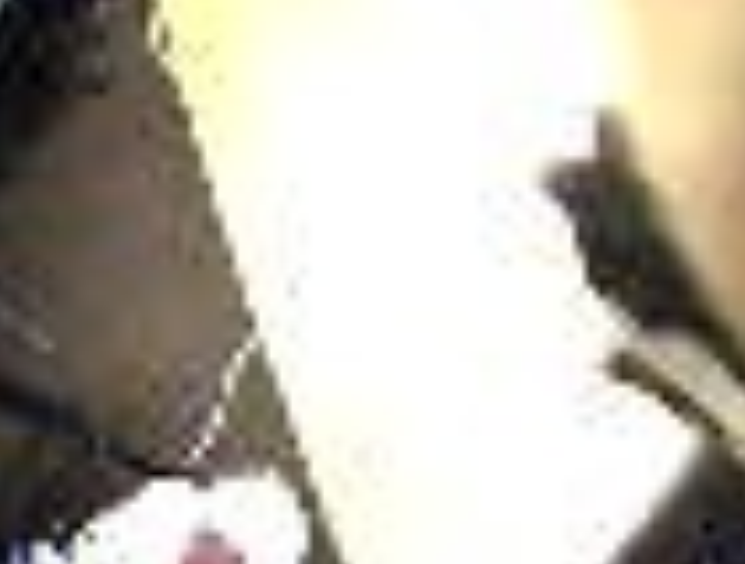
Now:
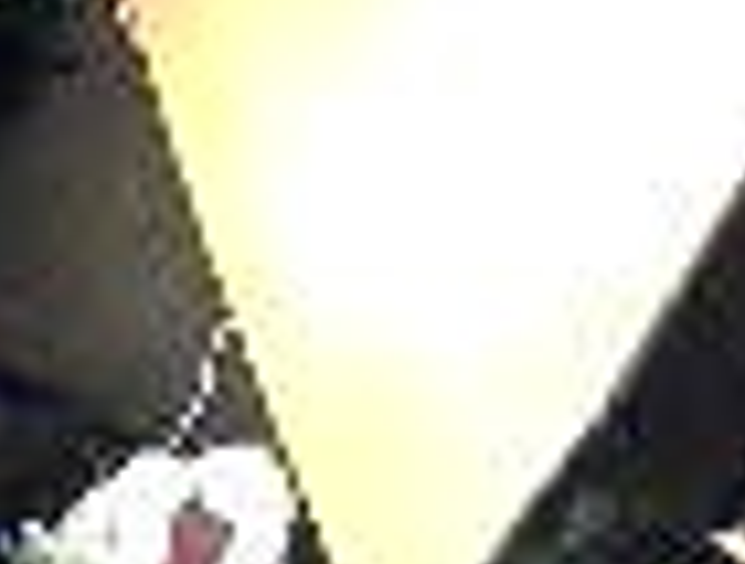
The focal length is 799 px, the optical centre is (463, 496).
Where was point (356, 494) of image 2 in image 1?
[384, 534]
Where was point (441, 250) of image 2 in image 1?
[475, 293]
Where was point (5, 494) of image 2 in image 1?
[16, 513]
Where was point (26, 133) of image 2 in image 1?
[51, 151]
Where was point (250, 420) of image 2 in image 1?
[262, 450]
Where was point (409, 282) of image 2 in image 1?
[442, 323]
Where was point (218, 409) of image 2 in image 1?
[228, 440]
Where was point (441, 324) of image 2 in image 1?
[474, 367]
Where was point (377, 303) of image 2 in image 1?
[410, 343]
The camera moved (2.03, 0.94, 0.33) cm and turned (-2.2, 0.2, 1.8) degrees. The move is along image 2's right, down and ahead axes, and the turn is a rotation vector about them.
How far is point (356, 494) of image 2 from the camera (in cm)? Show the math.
Same point in image 1: (384, 534)
Lens distortion: small
Corrected for the turn = (384, 534) rotated by (2.2, -0.2, -1.8) degrees = (382, 506)
Shift in x = 382 - 356 = 26 px
Pixels from centre = 382 - 463 = -81 px
Depth = (focal length * move right - pixels from centre * move ahead) / shift = (799 * 2.03 - (-81) * 0.33) / 26 = (1621.97 - (-26.73)) / 26 = 1648.7 / 26 = 63.4 cm
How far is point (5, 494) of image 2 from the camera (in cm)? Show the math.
Same point in image 1: (16, 513)
Lens distortion: too large to triangulate
Depth ~ 207.9 cm
